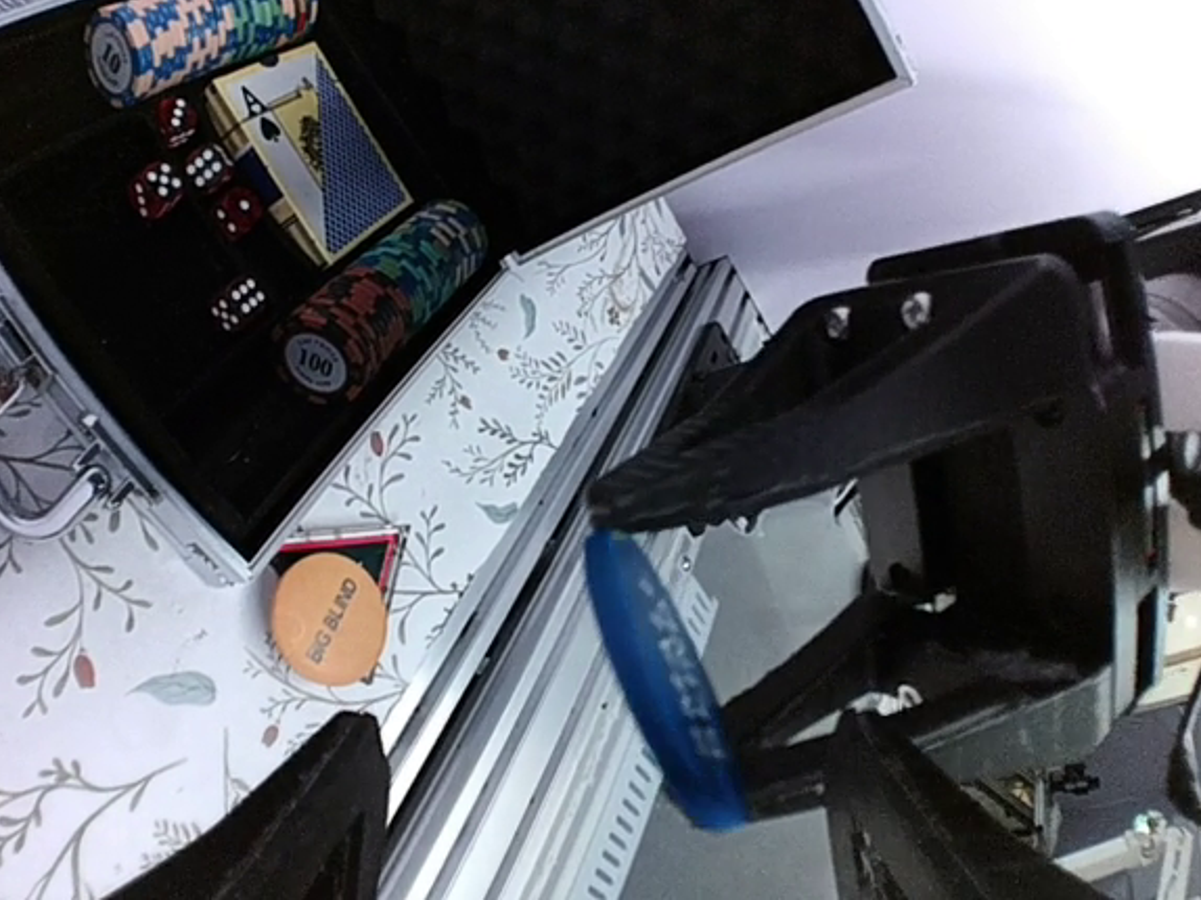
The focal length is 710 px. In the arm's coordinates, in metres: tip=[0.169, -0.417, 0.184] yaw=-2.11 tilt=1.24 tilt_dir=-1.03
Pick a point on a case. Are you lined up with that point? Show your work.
Case: pixel (553, 61)
Where the gripper would land if lowered vertically: (608, 749)
Error right in the picture ≈ 0.038 m (measured parallel to the ground, though from here the point appears left of the landing spot)
Error up in the picture ≈ 0.264 m
Picture right, in the arm's axes = (cos(yaw), sin(yaw)) = (cos(-2.11), sin(-2.11)) = (-0.513, -0.858)
Picture up, in the arm's axes = (-sin(yaw), cos(yaw)) = (0.858, -0.513)
Move = error right · picture right + error up · picture up = 0.038 · (-0.513, -0.858) + 0.264 · (0.858, -0.513) = (0.207, -0.168) m
Target = tip + move = (0.169, -0.417) + (0.207, -0.168) = (0.376, -0.585) m
Length of the move = √(0.207² + (-0.168)²) = 0.267 m
Lined up (within 0.02 m)? 0.267 ≥ 0.02, so no
